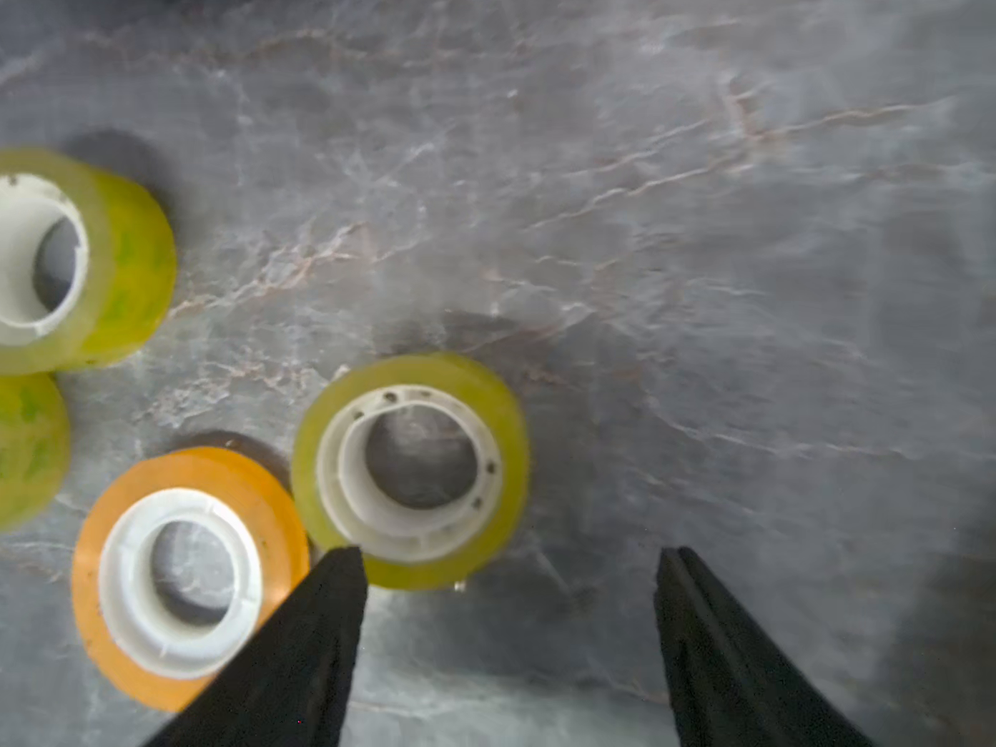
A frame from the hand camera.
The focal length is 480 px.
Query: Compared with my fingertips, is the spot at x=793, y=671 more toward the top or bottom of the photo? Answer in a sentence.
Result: The spot at x=793, y=671 is nearer the bottom of the photo than the fingertips.
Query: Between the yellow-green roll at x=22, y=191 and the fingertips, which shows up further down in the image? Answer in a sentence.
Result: The fingertips are further down in the image.
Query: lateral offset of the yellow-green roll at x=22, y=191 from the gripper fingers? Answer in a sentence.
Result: The left/right displacement of the yellow-green roll at x=22, y=191 relative to the tool tip is 11.1 cm left.
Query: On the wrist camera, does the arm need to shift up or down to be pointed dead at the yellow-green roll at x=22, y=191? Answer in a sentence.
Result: The gripper, to aim squarely at the yellow-green roll at x=22, y=191, must move in the image up.
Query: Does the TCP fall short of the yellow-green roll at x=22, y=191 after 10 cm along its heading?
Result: no
